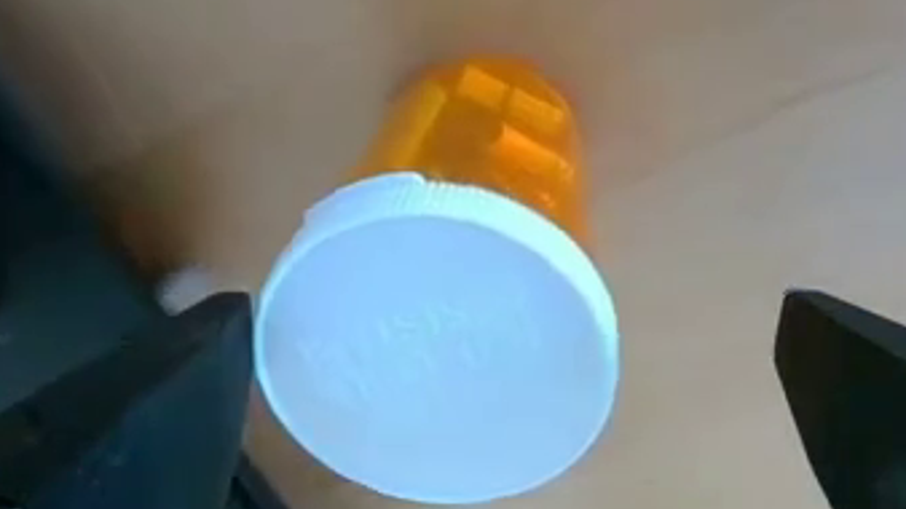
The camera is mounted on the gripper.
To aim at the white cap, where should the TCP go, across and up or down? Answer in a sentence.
Pointing the fingers straight at the white cap calls for a shift of 0.9cm to the left and 0.8cm up.
